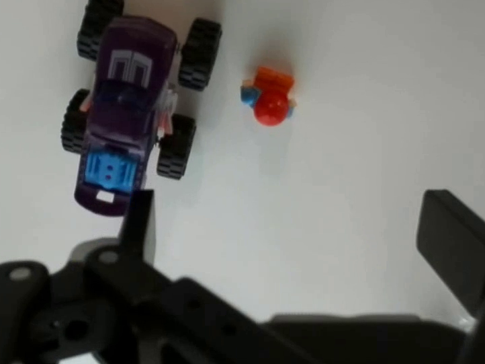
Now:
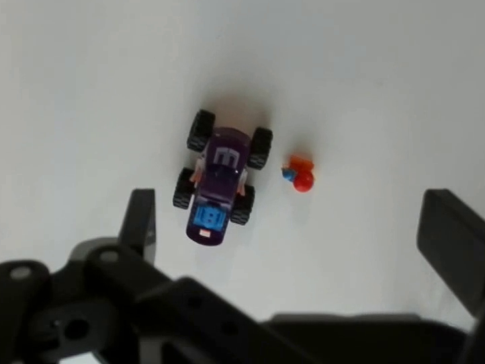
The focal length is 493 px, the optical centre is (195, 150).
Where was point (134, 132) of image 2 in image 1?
[1, 31]
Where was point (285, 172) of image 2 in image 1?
[246, 93]
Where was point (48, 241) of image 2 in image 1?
out of view
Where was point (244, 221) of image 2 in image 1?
[176, 174]
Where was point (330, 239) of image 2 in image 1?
[314, 197]
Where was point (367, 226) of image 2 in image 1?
[370, 179]
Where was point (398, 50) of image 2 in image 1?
out of view
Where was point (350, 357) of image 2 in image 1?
on the gripper
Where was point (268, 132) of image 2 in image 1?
[213, 26]
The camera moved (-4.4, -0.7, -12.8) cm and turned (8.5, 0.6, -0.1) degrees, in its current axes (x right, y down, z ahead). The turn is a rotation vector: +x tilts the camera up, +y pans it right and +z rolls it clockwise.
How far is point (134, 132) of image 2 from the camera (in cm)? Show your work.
Same point in image 1: (1, 31)
Lens distortion: small
With the camera's turn undone = (1, 31) rotated by (-8.5, -0.6, 0.1) degrees = (0, 106)
Shift in x = 0 − 134 = -134 px
Pixels from centre = 0 − 195 = -195 px
Depth = (focal length × move right − pixels from centre × move ahead) / shift = (493 × (-4.4) − (-195) × (-12.8)) / (-134) = (-2169.2 − 2496) / (-134) = -4665.2 / (-134) = 34.8 cm
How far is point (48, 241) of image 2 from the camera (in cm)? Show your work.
Same point in image 1: out of view, so can't triangulate
Depth ≈ 37.6 cm
